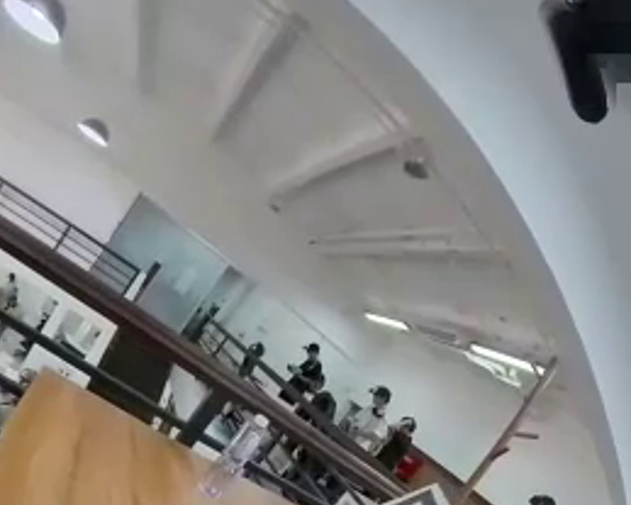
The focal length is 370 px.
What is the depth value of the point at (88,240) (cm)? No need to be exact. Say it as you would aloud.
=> Five hundred fifty centimetres.
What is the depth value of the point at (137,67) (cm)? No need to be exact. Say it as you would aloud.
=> Four hundred ninety-one centimetres.
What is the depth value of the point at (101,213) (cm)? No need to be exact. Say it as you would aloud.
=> Five hundred sixty-nine centimetres.
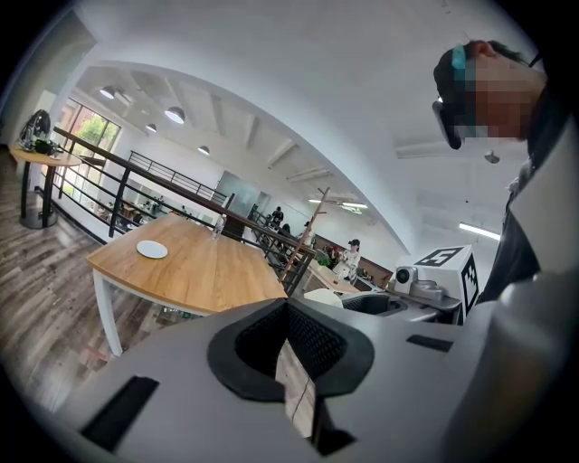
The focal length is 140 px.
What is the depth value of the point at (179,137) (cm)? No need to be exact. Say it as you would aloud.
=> Four hundred forty-six centimetres.
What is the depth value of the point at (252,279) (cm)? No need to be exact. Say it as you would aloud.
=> Eighty-three centimetres.
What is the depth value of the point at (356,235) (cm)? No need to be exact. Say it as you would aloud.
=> Five hundred nine centimetres.
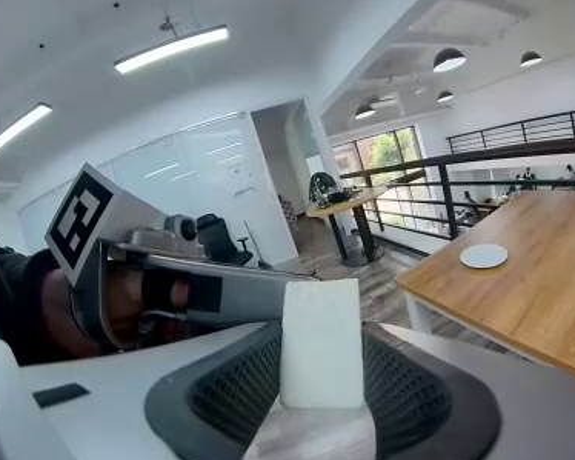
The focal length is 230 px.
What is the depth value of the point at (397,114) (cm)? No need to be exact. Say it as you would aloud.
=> Five hundred seventy-five centimetres.
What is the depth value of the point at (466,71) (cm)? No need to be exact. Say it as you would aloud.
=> Four hundred thirty-seven centimetres.
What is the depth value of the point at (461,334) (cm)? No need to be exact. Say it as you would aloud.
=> One hundred thirteen centimetres.
